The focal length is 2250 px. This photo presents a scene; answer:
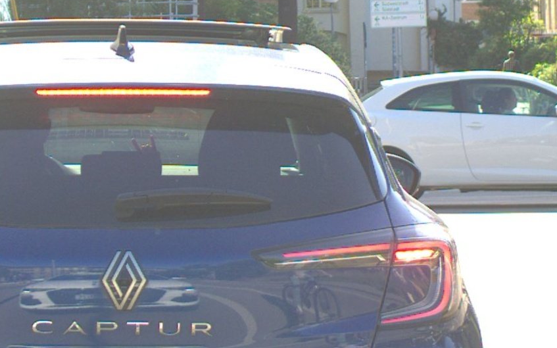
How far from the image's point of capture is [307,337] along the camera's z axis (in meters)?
4.89

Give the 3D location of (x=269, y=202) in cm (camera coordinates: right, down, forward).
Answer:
(-2, 6, 494)

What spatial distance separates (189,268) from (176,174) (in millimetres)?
204

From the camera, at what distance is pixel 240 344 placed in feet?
16.0

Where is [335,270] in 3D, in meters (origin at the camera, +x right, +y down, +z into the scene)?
(0.13, 0.22, 5.08)

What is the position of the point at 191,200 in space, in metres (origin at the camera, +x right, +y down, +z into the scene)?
(-0.19, 0.06, 4.92)

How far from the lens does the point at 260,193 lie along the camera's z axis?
4977mm

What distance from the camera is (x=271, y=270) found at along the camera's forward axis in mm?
4904

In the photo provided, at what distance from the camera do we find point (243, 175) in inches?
194

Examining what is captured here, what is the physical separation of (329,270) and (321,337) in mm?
159

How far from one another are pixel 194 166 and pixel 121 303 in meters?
0.38

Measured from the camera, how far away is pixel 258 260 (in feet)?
16.2

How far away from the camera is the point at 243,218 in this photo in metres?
4.91

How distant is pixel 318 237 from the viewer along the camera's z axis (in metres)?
5.05

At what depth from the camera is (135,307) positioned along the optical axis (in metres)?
4.79
